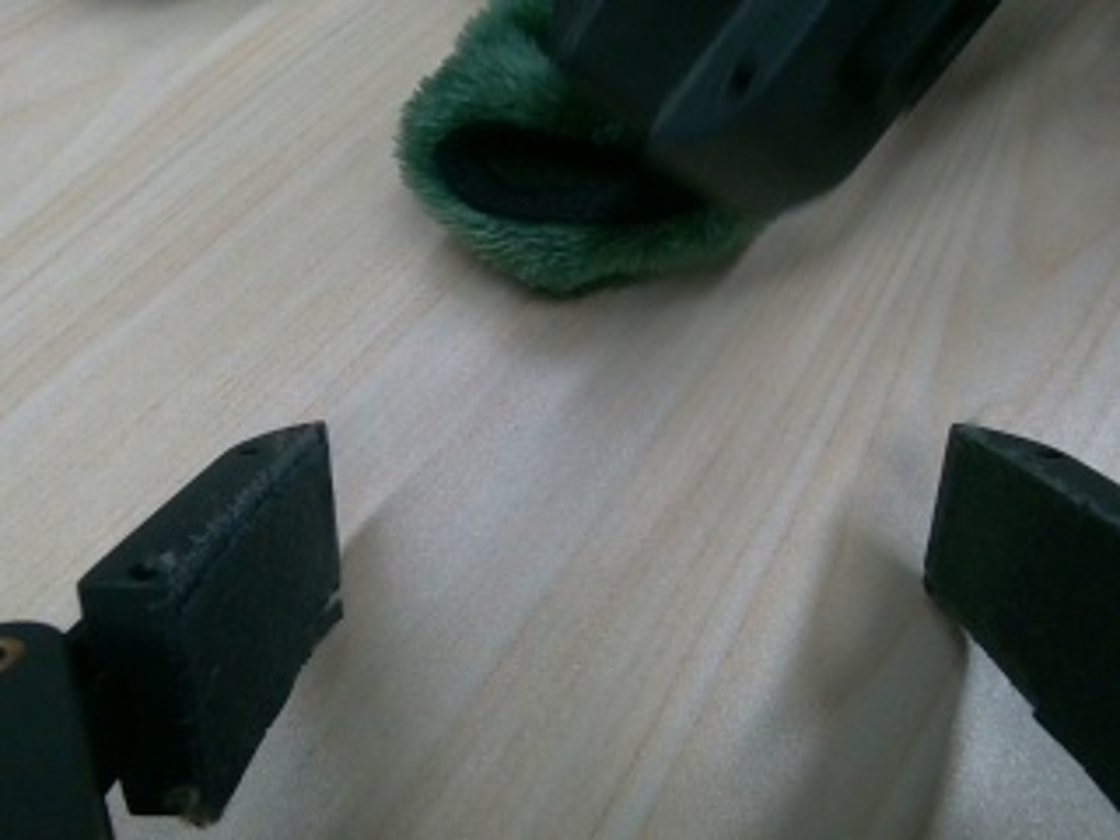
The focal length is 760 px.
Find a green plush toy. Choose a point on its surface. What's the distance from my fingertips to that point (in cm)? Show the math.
Where the fingertips would meet: at (631, 470), depth ≈ 11.4 cm
Green plush toy: at (526, 173), depth ≈ 11.4 cm
Ahead = object depth - fingertip depth = 11.4 - 11.4 = 0.0 cm
Right of the fingertips ≈ -1.6 cm
Down from the fingertips ≈ -4.5 cm
Total distance = sqrt(ahead^2 + right^2 + down^2) = sqrt(0.0^2 + (-1.6)^2 + (-4.5)^2) = 4.8 cm
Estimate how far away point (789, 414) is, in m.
0.116
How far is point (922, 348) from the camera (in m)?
0.121
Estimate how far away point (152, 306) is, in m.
0.125
